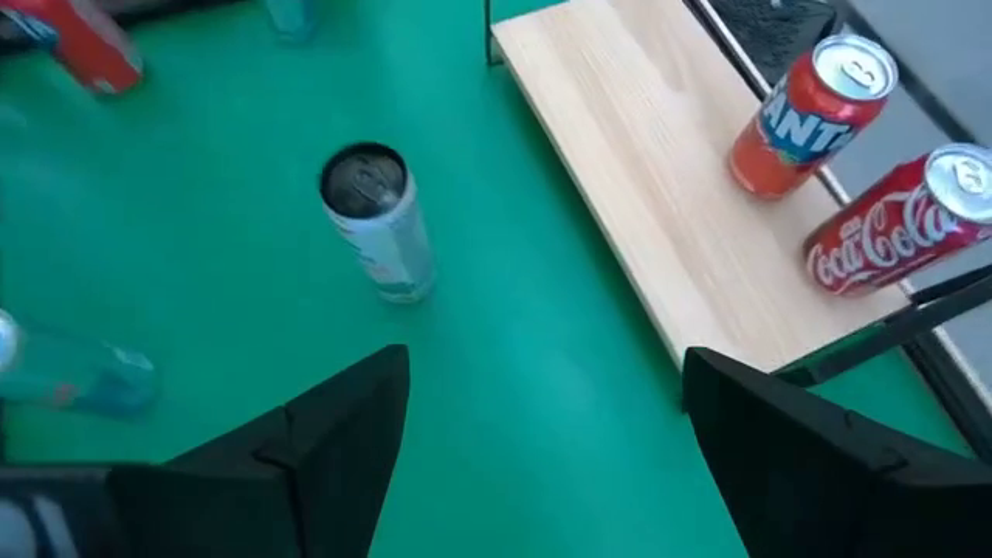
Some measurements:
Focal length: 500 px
Moving the Coca-Cola can near (898, 233) away from the photo's centre by pulling: which side is the puller on, right or left?
right

Judged from the camera's view, is the sentence 'the Coca-Cola can near (898, 233) is not on the gripper's right' false or true?
false

